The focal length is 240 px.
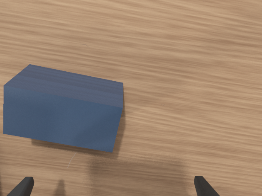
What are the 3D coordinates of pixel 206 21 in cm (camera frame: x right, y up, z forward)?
(3.8, 3.9, 12.5)

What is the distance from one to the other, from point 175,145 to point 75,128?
0.07 meters

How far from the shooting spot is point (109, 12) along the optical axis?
122 mm

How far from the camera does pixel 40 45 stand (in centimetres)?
12.8

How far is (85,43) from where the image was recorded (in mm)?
128

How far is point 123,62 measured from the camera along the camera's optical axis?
13.2 centimetres

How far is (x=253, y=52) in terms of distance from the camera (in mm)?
132

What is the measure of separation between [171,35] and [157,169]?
3.47 inches

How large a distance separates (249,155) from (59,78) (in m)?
0.13

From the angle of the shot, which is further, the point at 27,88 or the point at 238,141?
the point at 238,141

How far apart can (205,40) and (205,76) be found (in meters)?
0.02

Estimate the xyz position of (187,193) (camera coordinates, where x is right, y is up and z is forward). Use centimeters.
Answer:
(4.0, -6.7, 17.3)

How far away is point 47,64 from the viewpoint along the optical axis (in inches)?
5.19

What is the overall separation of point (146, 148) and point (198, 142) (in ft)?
0.11

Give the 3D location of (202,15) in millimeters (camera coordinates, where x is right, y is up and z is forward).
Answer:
(36, 42, 123)

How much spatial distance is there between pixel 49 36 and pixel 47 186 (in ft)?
0.34

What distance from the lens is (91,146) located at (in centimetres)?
11.7

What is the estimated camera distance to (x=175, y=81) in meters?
0.14

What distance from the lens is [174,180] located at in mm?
168
